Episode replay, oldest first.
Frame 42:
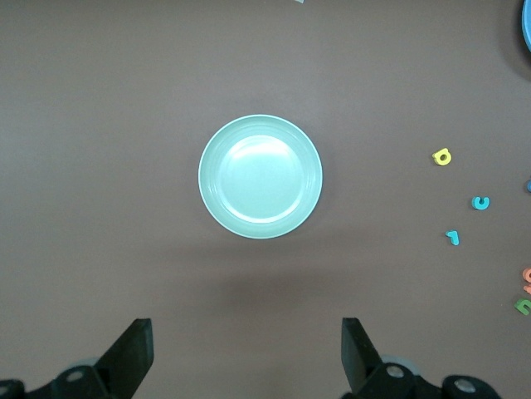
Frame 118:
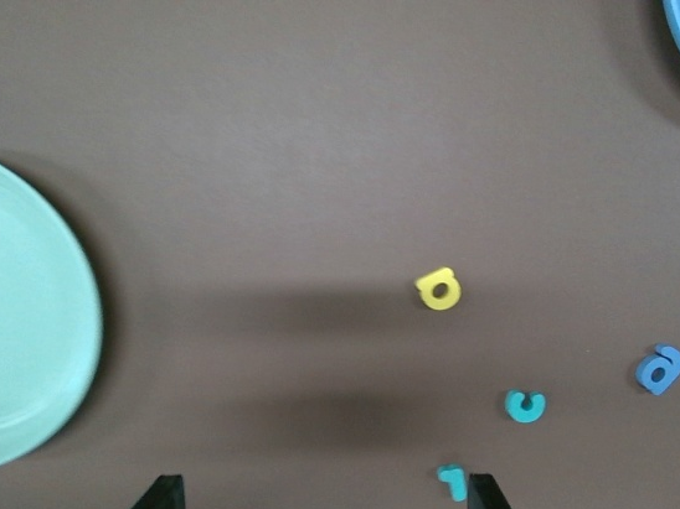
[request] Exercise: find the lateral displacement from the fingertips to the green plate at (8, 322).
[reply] Left: 20.5 cm
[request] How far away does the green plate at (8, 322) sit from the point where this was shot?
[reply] 29.3 cm
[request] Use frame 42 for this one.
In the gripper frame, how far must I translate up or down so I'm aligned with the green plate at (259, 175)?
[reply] Up: 7.5 cm
